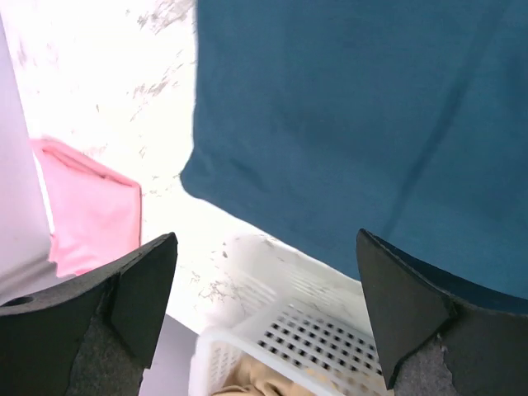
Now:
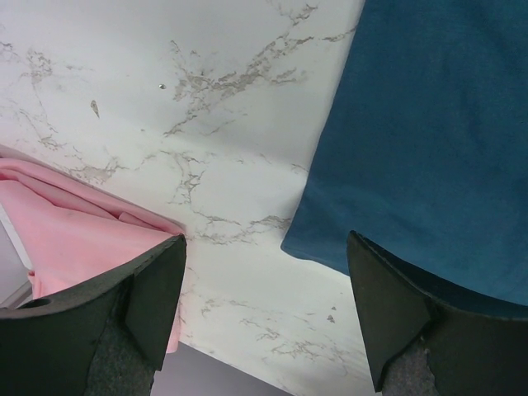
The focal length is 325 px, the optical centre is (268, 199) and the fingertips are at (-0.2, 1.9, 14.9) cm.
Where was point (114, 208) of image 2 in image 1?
[103, 172]
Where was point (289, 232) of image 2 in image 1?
[185, 178]
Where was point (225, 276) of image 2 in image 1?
[163, 224]
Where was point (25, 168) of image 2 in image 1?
[59, 147]
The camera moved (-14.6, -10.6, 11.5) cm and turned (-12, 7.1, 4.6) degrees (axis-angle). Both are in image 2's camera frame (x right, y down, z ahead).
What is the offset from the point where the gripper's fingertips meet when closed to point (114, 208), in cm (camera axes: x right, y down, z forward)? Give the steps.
In image 1: (103, 172)
Lens distortion: small
With the camera's turn undone = (103, 172) rotated by (12, -7.1, -4.6) degrees = (36, 113)
Shift in y = 113 - 208 = -95 px
Pixels from centre = 113 - 199 = -86 px
Depth = (focal length * move down - pixels from centre * move ahead) / shift = (325 * (-10.6) - (-86) * 11.5) / (-95) = (-3445 - (-989)) / (-95) = -2456 / (-95) = 25.9 cm
Right of the camera ~ -12.4 cm
Down from the camera ~ 0.7 cm
From the fingertips = (right, down, depth) - fingertips = (-12.4, 0.7, 25.9) - (-0.2, 1.9, 14.9) = (-12.2, -1.2, 11.0) cm
Between the fingers? no
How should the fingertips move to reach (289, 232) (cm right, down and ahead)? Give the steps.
In image 1: (185, 178)
Lens distortion: small
With the camera's turn undone = (185, 178) rotated by (12, -7.1, -4.6) degrees = (132, 114)
Shift in x = 132 - 289 = -157 px
Pixels from centre = 132 - 268 = -136 px
Depth = (focal length * move right - pixels from centre * move ahead) / shift = (325 * (-14.6) - (-136) * 11.5) / (-157) = (-4745 - (-1564)) / (-157) = -3181 / (-157) = 20.3 cm
Right of the camera = (x - centre x) * depth / focal length = (289 - 268) * 20.3 / 325 = 1.3 cm
Down from the camera = (y - centre y) * depth / focal length = (232 - 199) * 20.3 / 325 = 2.1 cm
From the fingertips = (right, down, depth) - fingertips = (1.3, 2.1, 20.3) - (-0.2, 1.9, 14.9) = (1.5, 0.2, 5.4) cm
Between the fingers? no
